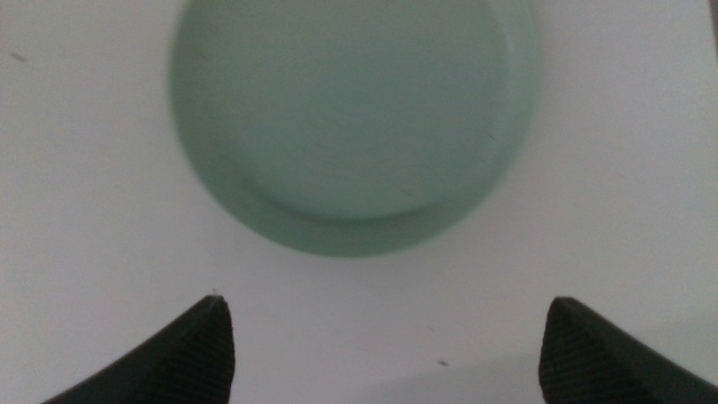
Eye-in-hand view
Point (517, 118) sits 11 inches from the camera.
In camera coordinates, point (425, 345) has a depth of 11 inches.
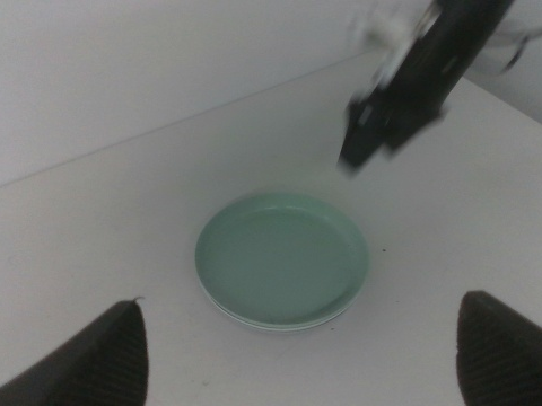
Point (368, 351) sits 19 inches from the camera.
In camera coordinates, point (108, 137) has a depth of 27 inches.
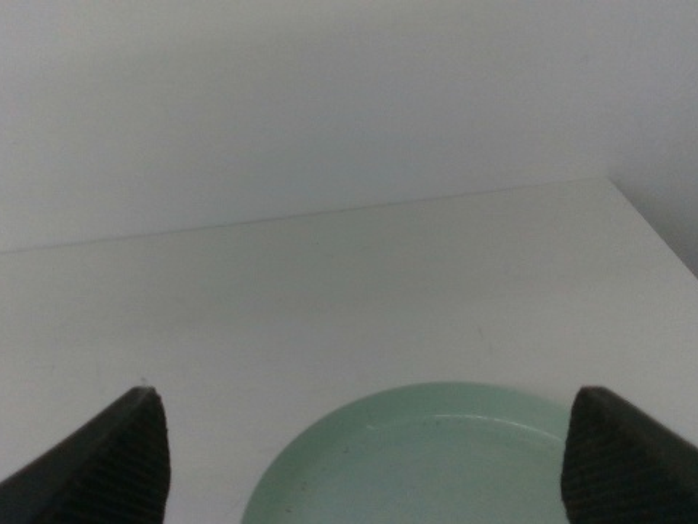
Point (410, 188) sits 25 inches from the camera.
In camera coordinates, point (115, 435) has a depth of 4 inches.
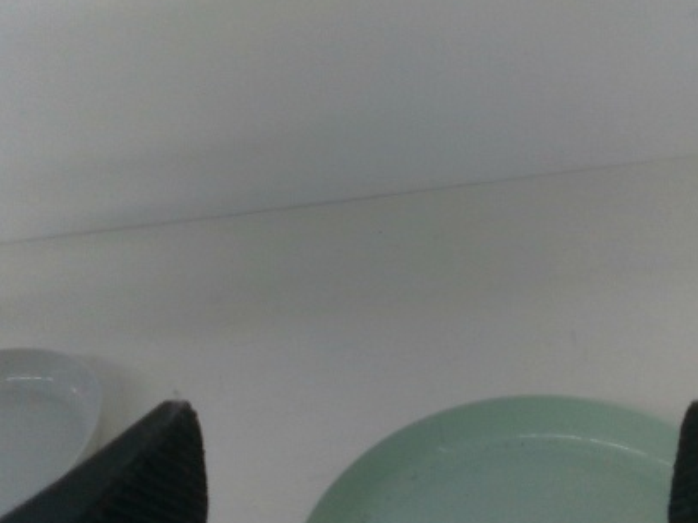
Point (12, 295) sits 23 inches from the camera.
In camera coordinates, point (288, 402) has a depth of 16 inches.
